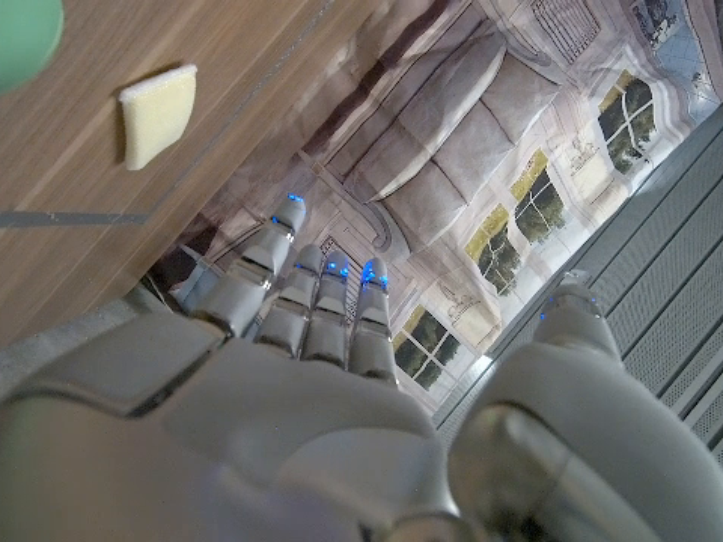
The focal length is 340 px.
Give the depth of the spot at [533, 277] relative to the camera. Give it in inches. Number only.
39.5
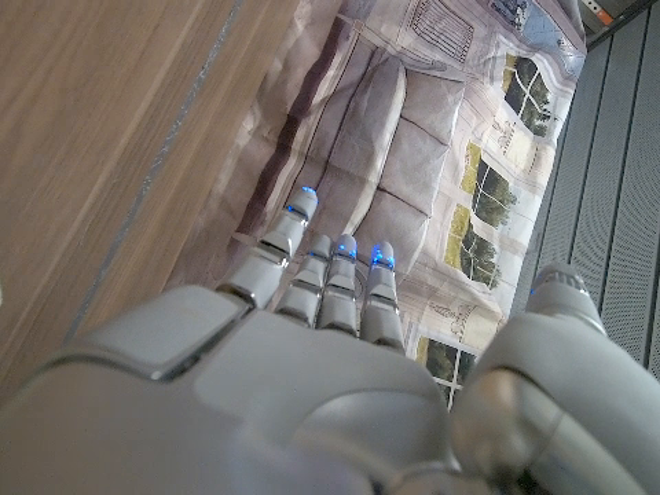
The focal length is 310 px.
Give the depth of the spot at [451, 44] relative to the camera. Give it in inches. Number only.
34.2
